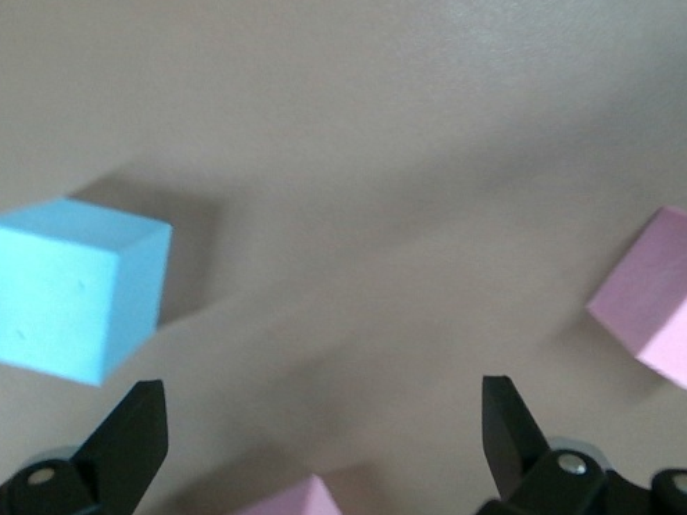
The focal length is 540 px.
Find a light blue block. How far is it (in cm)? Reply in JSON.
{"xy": [68, 272], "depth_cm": 22.0}
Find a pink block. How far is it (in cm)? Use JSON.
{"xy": [306, 503], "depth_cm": 27.6}
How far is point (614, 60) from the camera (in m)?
0.254
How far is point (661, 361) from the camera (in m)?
0.214
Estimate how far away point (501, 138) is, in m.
0.262
